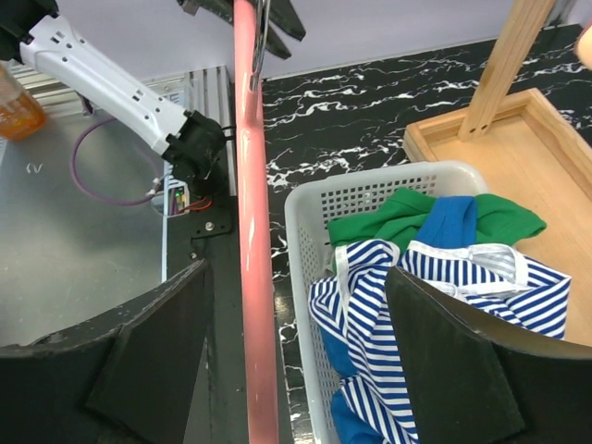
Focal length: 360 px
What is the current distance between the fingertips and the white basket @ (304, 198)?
0.350m
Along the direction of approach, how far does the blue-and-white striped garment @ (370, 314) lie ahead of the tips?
0.071m
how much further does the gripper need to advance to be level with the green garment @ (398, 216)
0.241m
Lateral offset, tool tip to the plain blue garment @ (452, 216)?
Right: 0.189m
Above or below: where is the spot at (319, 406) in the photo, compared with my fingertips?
Below
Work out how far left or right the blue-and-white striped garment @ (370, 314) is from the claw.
Right: 0.067m
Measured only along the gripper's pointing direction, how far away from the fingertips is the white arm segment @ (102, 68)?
0.364m
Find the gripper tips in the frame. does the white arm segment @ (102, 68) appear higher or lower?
Higher
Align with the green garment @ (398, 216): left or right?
Right
